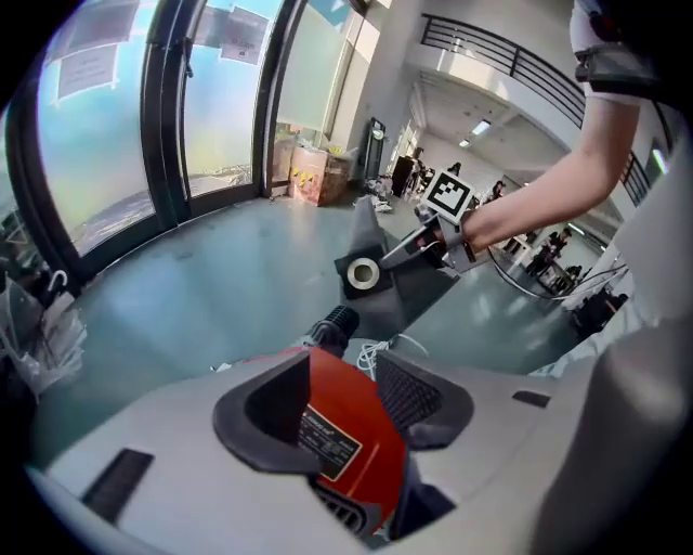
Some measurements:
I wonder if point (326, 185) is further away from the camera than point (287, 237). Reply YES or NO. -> YES
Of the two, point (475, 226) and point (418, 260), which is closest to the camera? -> point (475, 226)
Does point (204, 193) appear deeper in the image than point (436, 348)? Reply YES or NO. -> YES
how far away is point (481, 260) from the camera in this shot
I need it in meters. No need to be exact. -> about 0.23 meters
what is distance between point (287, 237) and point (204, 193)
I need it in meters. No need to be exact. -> about 0.76 meters
